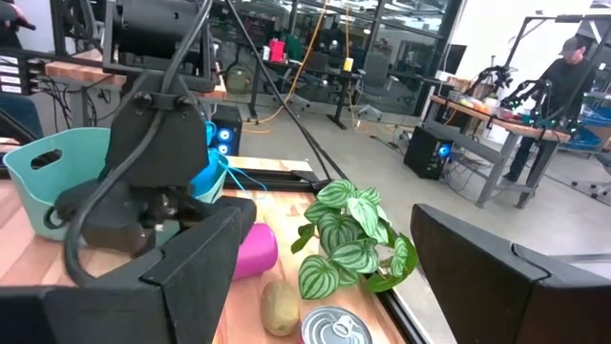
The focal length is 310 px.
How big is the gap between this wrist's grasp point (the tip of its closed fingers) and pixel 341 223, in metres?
0.35

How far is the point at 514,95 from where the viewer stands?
294.4cm

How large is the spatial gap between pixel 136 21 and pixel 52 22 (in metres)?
1.65

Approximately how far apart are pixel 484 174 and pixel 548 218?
70.6cm

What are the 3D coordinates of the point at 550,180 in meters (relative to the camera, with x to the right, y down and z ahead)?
(3.435, 0.109, 4.272)

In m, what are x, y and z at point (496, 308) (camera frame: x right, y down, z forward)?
(0.043, 0.030, 0.068)

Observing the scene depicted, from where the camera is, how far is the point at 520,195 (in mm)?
3194

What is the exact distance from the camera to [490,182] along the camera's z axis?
2.92 meters

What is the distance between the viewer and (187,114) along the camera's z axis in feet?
0.67

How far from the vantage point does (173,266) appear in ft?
0.21

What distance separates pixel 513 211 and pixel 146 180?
3604mm

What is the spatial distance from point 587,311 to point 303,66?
3839mm

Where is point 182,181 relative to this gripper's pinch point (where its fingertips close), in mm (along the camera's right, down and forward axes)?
(-95, -12, 109)

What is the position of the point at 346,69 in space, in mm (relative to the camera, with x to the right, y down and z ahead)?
(596, -1446, 4356)

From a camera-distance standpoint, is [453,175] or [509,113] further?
[453,175]

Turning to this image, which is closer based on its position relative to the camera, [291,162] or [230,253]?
[230,253]

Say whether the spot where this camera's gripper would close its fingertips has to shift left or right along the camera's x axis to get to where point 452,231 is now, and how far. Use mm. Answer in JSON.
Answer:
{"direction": "right", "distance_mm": 29}

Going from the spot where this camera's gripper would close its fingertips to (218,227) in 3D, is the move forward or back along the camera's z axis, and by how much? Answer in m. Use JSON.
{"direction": "back", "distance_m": 0.024}

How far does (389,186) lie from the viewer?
2997 millimetres

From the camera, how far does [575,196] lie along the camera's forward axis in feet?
12.57

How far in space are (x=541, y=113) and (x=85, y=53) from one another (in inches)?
138.00

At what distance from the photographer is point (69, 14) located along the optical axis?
4.674 feet

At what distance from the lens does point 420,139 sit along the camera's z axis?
3.46 metres

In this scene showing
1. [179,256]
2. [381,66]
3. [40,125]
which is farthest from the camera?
[381,66]

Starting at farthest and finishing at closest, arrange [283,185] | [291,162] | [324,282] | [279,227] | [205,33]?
[291,162] > [283,185] > [279,227] > [324,282] > [205,33]

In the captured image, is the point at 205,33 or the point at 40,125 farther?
the point at 40,125

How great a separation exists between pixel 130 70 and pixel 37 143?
38.0 centimetres
